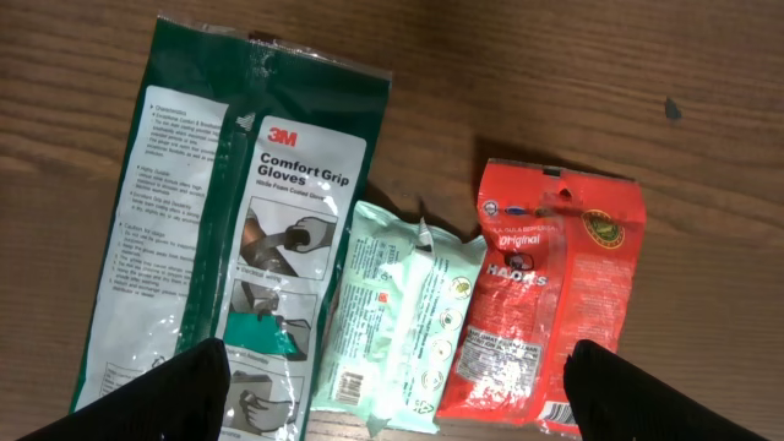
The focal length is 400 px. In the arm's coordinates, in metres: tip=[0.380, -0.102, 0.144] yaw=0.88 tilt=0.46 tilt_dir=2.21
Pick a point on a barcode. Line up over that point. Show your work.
Barcode: pixel (349, 385)
Spot straight below the gripper: (365, 278)
Offset right in the picture: about -0.008 m
Offset up in the picture: about -0.061 m
Picture right, in the arm's axes = (cos(yaw), sin(yaw)) = (cos(0.88), sin(0.88)) = (0.637, 0.771)
Picture up, in the arm's axes = (-sin(yaw), cos(yaw)) = (-0.771, 0.637)
Move = offset right * picture right + offset up * picture up = -0.008 * (0.637, 0.771) + (-0.061) * (-0.771, 0.637) = (0.042, -0.045) m
Goal = tip + move = (0.380, -0.102) + (0.042, -0.045) = (0.422, -0.147) m
Length of the move = sqrt(0.042^2 + (-0.045)^2) = 0.062 m
Lined up to begin with (within 0.02 m)? 0.062 >= 0.02, so no
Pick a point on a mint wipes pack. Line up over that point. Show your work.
Mint wipes pack: pixel (412, 267)
Spot straight below the gripper: (365, 278)
Offset right in the picture: about 0.026 m
Offset up in the picture: about 0.007 m
Picture right, in the arm's axes = (cos(yaw), sin(yaw)) = (cos(0.88), sin(0.88)) = (0.637, 0.771)
Picture up, in the arm's axes = (-sin(yaw), cos(yaw)) = (-0.771, 0.637)
Move = offset right * picture right + offset up * picture up = 0.026 * (0.637, 0.771) + 0.007 * (-0.771, 0.637) = (0.011, 0.025) m
Goal = tip + move = (0.380, -0.102) + (0.011, 0.025) = (0.391, -0.077) m
Length of the move = sqrt(0.011^2 + 0.025^2) = 0.027 m
Lined up to begin with (within 0.02 m)? 0.027 >= 0.02, so no
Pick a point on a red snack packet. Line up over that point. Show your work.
Red snack packet: pixel (561, 216)
Spot straight below the gripper: (365, 278)
Offset right in the picture: about 0.114 m
Offset up in the picture: about 0.037 m
Picture right, in the arm's axes = (cos(yaw), sin(yaw)) = (cos(0.88), sin(0.88)) = (0.637, 0.771)
Picture up, in the arm's axes = (-sin(yaw), cos(yaw)) = (-0.771, 0.637)
Move = offset right * picture right + offset up * picture up = 0.114 * (0.637, 0.771) + 0.037 * (-0.771, 0.637) = (0.044, 0.111) m
Goal = tip + move = (0.380, -0.102) + (0.044, 0.111) = (0.424, 0.009) m
Length of the move = sqrt(0.044^2 + 0.111^2) = 0.119 m
Lined up to begin with (within 0.02 m)? 0.119 >= 0.02, so no
